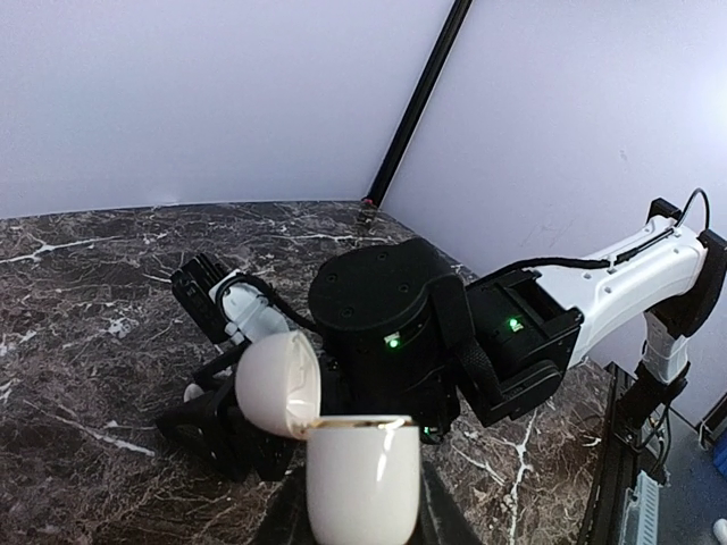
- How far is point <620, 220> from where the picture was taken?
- 0.681m
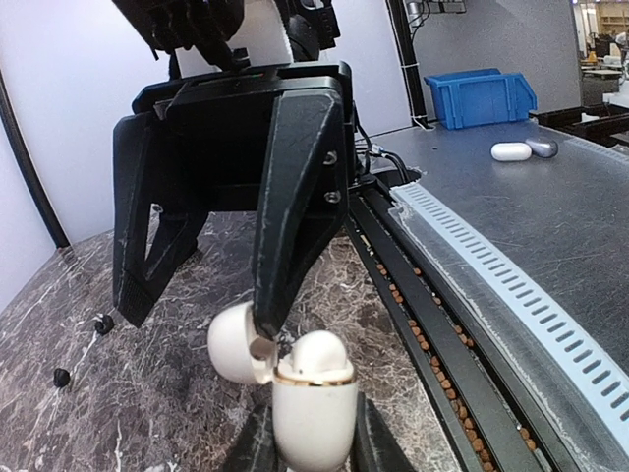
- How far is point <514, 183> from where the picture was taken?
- 0.392m
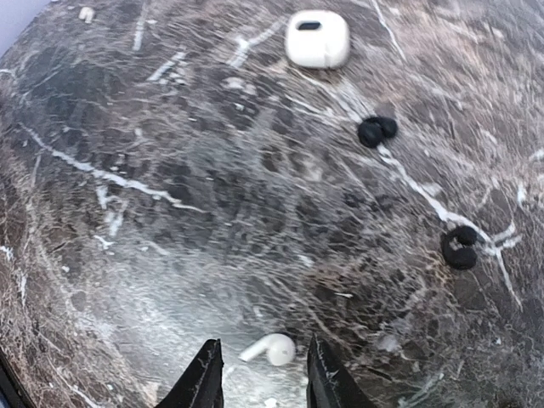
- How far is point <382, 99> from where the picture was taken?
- 0.181m
